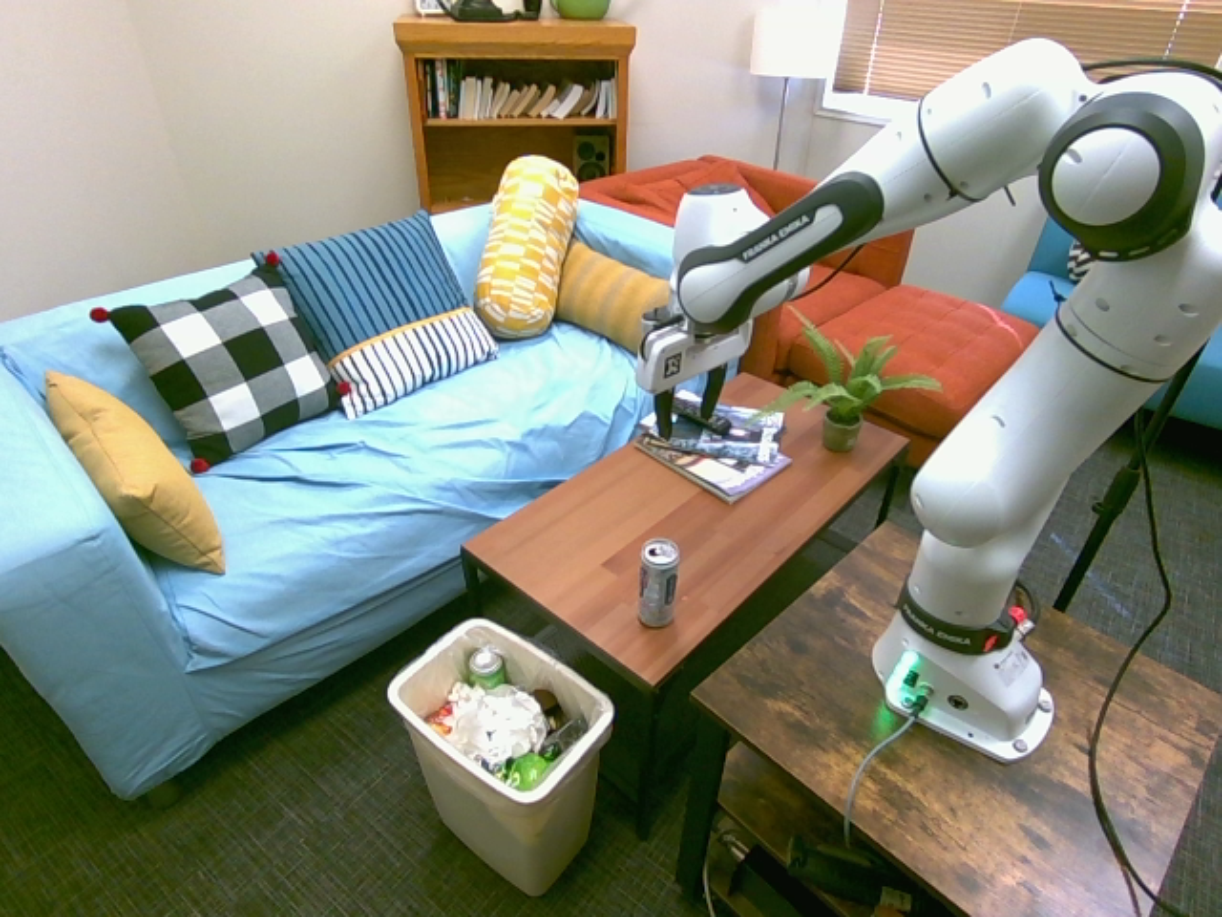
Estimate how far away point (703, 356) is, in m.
1.042
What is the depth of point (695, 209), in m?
0.909
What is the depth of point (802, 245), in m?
0.758
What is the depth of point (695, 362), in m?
1.036
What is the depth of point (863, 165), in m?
0.716
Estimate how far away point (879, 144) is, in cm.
71.5
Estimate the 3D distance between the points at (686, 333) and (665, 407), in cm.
11.4
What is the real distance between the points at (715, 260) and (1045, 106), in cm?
32.3
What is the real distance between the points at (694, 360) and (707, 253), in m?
0.219
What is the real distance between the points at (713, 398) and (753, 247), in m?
0.357
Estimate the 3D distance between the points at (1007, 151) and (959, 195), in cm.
5.6
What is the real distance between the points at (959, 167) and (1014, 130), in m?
0.050
